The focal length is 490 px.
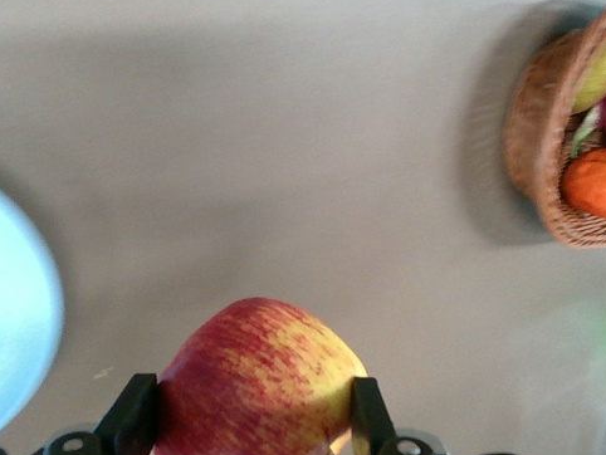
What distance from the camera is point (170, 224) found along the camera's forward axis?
328 mm

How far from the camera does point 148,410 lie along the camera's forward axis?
0.483 feet

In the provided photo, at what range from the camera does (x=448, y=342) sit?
54.2 centimetres

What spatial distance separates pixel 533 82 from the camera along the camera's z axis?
451 mm

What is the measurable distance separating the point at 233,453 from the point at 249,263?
247mm

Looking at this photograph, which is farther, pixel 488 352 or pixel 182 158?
pixel 488 352

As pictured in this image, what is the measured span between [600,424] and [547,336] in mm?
344

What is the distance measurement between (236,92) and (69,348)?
20.4cm

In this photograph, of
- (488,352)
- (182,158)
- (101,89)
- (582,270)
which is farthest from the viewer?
(582,270)

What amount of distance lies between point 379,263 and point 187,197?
195 millimetres

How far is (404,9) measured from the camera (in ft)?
1.233

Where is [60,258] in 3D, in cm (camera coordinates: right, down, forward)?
(-15.0, 1.9, 29.5)

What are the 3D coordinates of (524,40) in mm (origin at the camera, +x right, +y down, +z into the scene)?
(205, -172, 457)

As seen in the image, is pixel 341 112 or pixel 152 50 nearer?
pixel 152 50

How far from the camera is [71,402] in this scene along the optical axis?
328mm

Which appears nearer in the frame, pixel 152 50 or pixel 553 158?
pixel 152 50

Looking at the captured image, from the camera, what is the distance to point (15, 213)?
0.253 metres

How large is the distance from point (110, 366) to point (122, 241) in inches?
3.65

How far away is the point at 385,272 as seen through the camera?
0.454m

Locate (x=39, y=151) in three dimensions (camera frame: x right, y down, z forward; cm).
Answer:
(-15.1, -4.4, 27.2)

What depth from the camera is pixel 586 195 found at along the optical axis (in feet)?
1.653

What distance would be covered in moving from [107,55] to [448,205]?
0.328 m

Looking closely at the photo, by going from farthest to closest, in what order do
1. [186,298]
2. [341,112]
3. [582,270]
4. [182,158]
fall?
[582,270]
[341,112]
[186,298]
[182,158]
